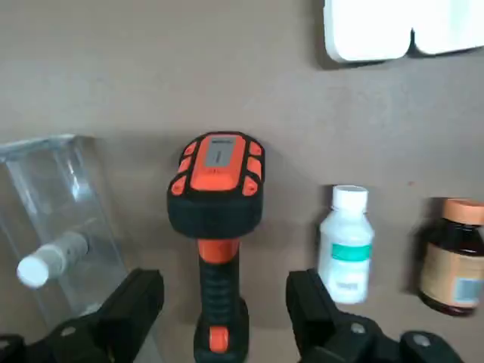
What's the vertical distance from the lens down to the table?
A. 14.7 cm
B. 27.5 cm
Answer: B
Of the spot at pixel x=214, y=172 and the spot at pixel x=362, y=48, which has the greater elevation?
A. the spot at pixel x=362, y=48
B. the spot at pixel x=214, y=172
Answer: B
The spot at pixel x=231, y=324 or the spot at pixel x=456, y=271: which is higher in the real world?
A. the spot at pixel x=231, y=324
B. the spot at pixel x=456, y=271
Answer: A
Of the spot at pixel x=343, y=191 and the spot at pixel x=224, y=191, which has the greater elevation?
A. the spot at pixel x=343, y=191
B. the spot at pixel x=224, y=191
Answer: B
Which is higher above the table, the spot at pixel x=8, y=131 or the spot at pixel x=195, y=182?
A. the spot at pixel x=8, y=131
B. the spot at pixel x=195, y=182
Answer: B
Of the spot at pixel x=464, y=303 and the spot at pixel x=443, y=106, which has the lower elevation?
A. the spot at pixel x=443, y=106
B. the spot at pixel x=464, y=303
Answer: A
